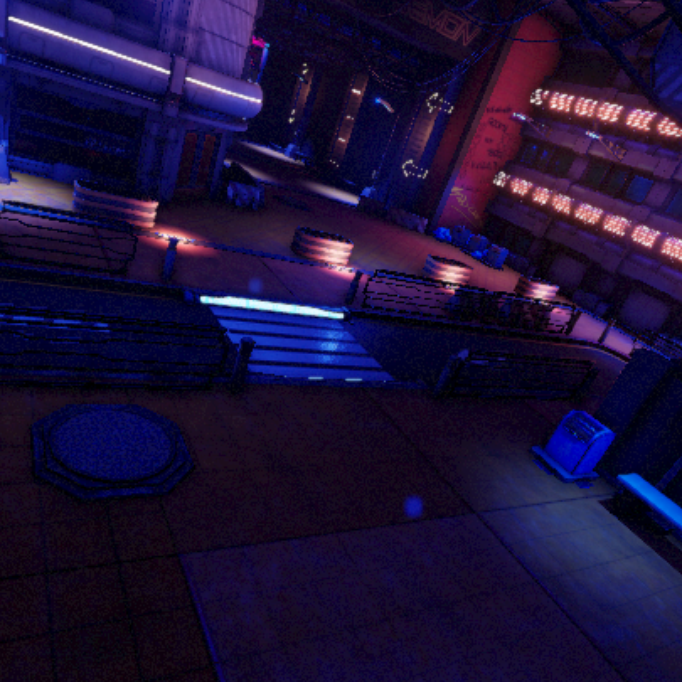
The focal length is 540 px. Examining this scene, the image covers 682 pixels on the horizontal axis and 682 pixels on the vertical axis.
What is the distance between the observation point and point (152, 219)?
16550 mm

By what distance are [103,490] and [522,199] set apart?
1272 inches

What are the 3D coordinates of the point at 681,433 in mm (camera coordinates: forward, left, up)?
(10564, -6578, -1843)

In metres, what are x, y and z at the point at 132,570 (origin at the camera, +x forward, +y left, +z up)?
(5.65, 2.29, -2.52)

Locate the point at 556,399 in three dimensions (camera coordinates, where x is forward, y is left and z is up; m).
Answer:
(15.09, -5.96, -1.70)

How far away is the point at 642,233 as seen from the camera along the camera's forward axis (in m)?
26.6

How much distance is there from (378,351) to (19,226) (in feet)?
31.3

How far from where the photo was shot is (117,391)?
8522mm

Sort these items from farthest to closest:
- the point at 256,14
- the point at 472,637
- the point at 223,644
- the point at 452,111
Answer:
the point at 452,111 → the point at 256,14 → the point at 472,637 → the point at 223,644

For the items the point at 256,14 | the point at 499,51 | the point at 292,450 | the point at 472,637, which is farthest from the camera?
the point at 499,51

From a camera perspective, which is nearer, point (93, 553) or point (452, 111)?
point (93, 553)

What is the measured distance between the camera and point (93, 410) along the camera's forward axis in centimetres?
771

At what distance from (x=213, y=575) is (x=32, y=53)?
16116 millimetres

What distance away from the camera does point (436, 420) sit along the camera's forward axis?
11476 millimetres

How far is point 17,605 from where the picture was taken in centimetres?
487

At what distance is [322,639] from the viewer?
568cm

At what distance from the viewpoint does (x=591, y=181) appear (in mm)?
30480

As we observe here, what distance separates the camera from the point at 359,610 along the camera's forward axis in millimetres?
6205

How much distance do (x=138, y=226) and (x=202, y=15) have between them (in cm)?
721

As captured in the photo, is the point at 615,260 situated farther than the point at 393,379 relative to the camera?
Yes

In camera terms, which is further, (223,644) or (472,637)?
(472,637)

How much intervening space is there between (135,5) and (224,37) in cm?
291

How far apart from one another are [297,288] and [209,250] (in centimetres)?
306
